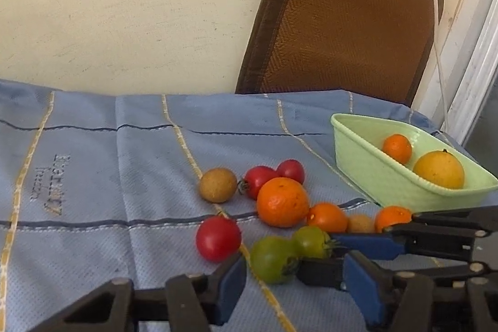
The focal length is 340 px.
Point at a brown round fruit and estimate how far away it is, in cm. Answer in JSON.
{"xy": [217, 185], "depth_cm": 24.8}
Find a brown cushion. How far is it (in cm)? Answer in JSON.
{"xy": [346, 13], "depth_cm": 47.3}
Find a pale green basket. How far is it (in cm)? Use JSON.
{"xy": [386, 180], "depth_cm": 31.4}
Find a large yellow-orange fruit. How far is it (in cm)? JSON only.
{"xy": [441, 168], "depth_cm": 34.5}
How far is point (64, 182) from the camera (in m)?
0.21
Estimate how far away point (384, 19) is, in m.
0.51
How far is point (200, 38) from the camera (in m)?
0.41
